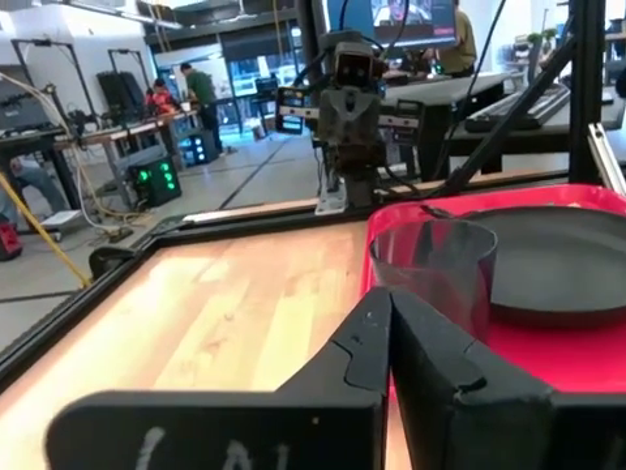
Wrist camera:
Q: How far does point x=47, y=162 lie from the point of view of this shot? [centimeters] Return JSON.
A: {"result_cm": 454.4}
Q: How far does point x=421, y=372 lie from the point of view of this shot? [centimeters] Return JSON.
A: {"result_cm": 7.1}
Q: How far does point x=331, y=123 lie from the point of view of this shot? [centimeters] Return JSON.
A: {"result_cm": 49.7}
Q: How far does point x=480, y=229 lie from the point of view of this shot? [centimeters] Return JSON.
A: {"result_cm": 29.6}
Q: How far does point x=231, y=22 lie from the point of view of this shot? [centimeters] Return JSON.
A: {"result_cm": 558.0}
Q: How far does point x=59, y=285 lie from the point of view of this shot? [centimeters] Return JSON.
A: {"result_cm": 314.0}
